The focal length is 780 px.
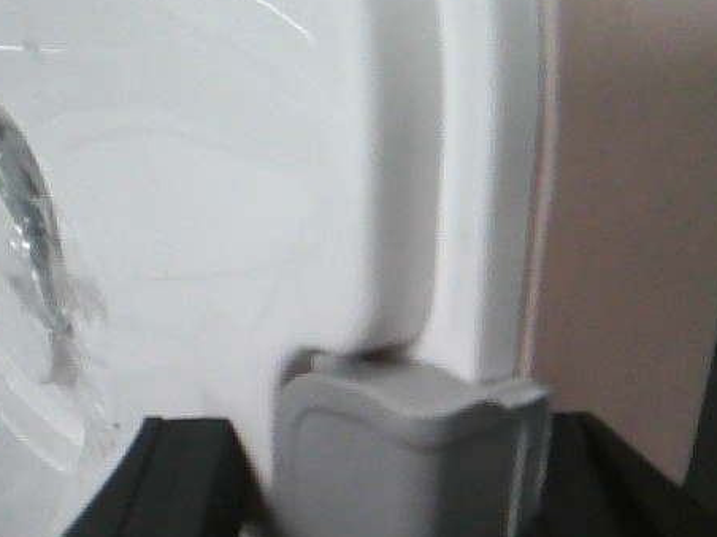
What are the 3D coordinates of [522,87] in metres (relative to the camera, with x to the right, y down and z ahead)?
(0.016, -0.018, 0.077)

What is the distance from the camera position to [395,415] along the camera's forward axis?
0.081 metres

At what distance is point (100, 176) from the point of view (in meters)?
0.116

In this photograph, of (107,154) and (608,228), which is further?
(107,154)

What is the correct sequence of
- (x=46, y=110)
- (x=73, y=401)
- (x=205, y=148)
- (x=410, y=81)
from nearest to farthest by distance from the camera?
(x=410, y=81) → (x=205, y=148) → (x=46, y=110) → (x=73, y=401)

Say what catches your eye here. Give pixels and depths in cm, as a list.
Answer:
- grey latch [389,518]: 8.6 cm

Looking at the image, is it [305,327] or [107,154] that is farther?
[107,154]

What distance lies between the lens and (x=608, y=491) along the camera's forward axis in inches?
3.55

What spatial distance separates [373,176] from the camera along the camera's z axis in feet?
0.265

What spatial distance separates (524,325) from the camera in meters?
0.088

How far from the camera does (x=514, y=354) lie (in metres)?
0.089

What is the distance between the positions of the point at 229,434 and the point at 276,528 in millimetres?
15

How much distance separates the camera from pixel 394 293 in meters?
0.087

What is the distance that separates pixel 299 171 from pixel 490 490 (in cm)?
4.1

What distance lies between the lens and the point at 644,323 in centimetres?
10.3

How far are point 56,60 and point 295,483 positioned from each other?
0.236 feet

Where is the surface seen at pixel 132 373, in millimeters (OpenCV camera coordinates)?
(-37, 17, 132)

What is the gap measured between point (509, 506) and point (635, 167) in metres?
0.041
